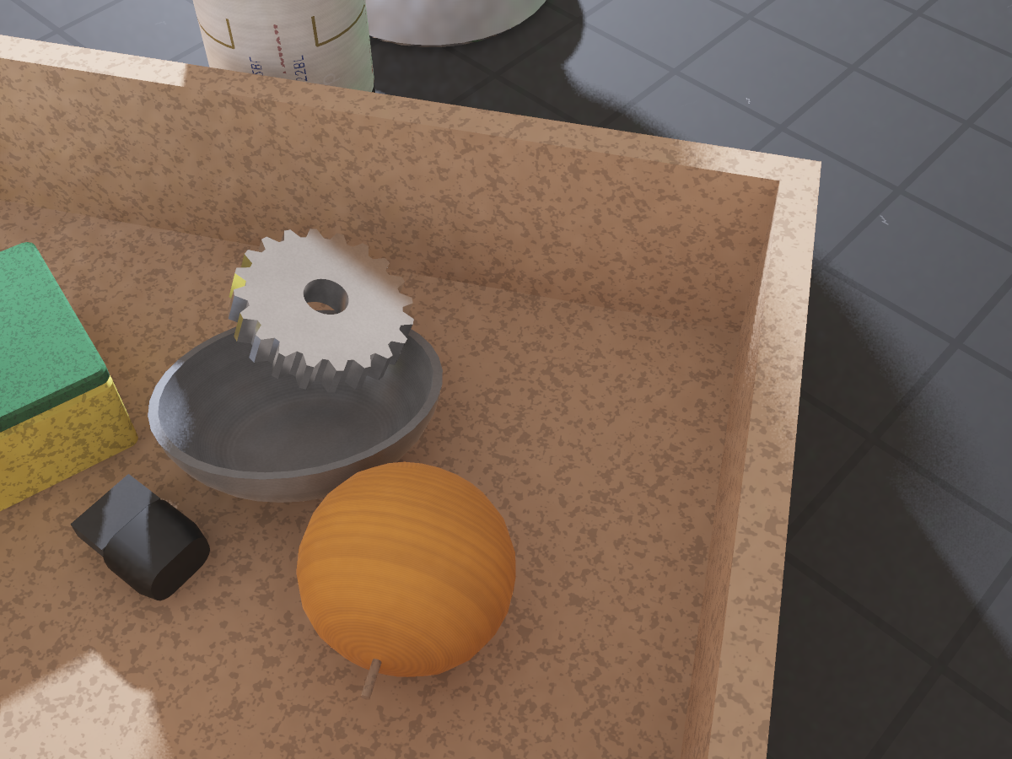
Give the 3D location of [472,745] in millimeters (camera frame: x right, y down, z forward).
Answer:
(-9, 101, 304)

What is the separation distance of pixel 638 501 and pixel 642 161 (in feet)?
0.35

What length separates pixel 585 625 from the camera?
326mm

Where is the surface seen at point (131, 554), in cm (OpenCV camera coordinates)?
(-10.9, 5.1, 32.1)

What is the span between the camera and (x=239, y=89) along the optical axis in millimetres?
366

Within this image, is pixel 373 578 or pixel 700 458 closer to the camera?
pixel 373 578

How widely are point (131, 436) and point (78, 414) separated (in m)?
0.02

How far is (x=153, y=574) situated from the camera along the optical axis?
319mm

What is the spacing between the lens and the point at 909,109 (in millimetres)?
478

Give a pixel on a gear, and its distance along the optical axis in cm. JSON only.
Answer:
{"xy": [308, 332], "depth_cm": 33.7}

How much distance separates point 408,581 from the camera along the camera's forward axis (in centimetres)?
27.4

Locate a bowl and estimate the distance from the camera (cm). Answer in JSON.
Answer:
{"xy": [287, 420], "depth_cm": 36.4}

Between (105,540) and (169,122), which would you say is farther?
(169,122)

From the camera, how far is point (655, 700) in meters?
0.31

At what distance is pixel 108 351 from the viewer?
15.35 inches

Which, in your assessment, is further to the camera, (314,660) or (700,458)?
(700,458)

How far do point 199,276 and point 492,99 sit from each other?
0.15 metres

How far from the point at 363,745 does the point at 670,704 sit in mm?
87

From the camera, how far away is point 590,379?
0.38m
